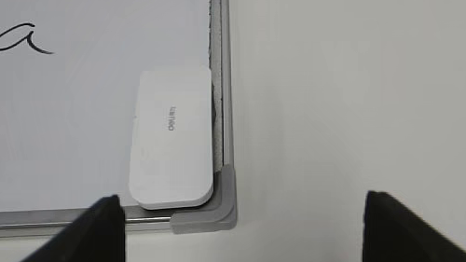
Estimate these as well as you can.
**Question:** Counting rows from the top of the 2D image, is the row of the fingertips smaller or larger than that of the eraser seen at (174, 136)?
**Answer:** Larger.

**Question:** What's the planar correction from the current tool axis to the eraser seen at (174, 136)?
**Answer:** Left 4.8 centimeters, down 8.0 centimeters.

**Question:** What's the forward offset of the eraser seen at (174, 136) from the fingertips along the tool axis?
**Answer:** Approx. 22.3 centimeters.

